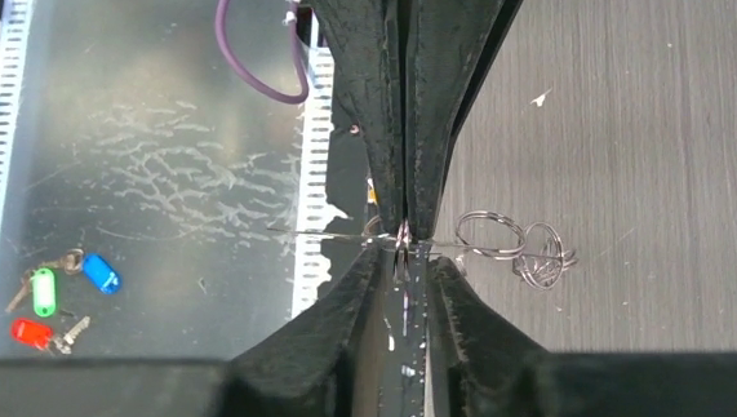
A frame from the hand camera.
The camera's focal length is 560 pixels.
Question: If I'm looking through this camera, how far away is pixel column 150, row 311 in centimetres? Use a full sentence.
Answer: The distance between the lens and pixel column 150, row 311 is 57.3 centimeters.

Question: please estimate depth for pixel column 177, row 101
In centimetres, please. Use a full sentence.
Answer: Pixel column 177, row 101 is at a depth of 59.7 centimeters.

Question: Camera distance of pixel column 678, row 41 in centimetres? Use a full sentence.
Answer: The distance between the lens and pixel column 678, row 41 is 48.3 centimeters.

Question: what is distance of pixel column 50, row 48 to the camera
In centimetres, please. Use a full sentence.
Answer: The camera sees pixel column 50, row 48 at a depth of 64.6 centimeters.

